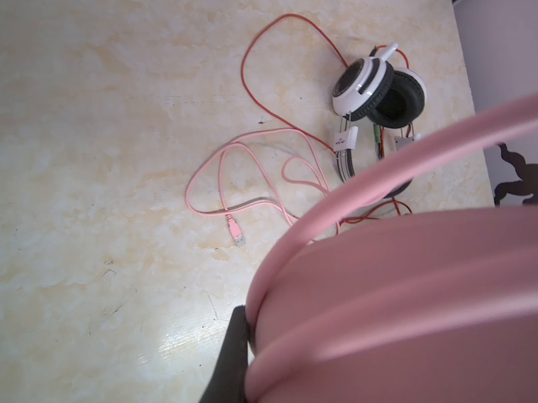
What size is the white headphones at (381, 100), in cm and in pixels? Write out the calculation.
True size ≈ 14.3 cm
Edges: (355, 61), (400, 127)
Size in pixels = √((400 − 355)² + (127 − 61)²) = 80 px
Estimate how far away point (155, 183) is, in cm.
32.8
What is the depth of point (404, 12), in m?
0.522
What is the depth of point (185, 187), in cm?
34.0
